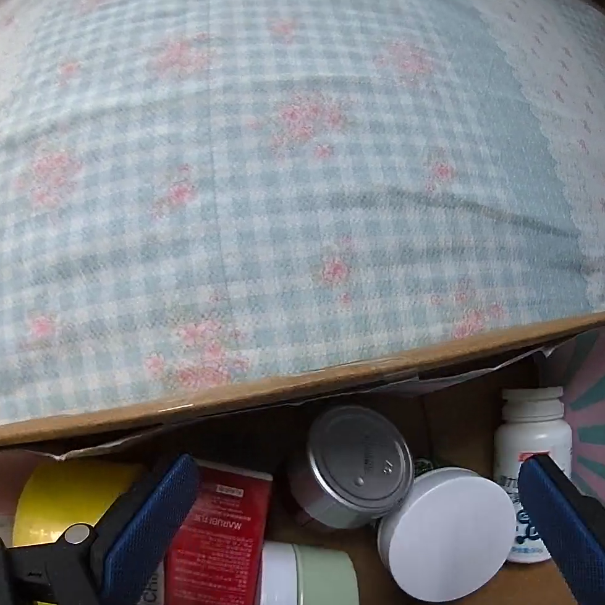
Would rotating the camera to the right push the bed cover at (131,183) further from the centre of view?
yes

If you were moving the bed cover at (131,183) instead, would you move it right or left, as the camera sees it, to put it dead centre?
right

